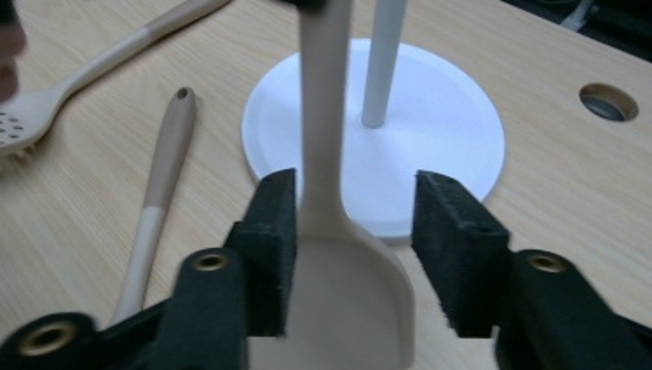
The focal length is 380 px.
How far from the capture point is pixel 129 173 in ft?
0.936

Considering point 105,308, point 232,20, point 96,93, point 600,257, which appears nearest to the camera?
point 105,308

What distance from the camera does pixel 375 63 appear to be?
25.6cm

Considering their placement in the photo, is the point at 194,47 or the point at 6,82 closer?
the point at 6,82

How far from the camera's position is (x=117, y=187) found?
0.279m

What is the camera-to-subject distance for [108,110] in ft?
1.053

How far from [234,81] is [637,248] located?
0.339m

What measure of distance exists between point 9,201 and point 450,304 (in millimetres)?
318

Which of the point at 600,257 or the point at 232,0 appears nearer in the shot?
the point at 600,257

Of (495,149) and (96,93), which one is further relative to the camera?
(96,93)

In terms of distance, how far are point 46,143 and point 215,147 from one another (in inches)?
5.36

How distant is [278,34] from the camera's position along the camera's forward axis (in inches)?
15.13

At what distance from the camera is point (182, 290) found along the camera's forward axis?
6.0 centimetres

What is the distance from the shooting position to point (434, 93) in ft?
1.064

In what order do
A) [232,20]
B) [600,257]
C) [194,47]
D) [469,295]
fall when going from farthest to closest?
[232,20]
[194,47]
[600,257]
[469,295]

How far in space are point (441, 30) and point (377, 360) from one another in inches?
13.04

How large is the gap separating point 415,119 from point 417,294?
0.140m

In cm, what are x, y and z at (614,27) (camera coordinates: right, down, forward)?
(113.3, -62.0, 147.1)

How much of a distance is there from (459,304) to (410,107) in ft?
0.849

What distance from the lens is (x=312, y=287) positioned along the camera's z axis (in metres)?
0.175

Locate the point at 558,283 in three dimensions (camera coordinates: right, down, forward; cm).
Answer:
(3.9, 1.6, 6.3)

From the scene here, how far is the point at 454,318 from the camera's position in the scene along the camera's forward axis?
0.078 m

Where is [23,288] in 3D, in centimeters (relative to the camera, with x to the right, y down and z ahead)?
(-19.0, 6.5, 23.6)
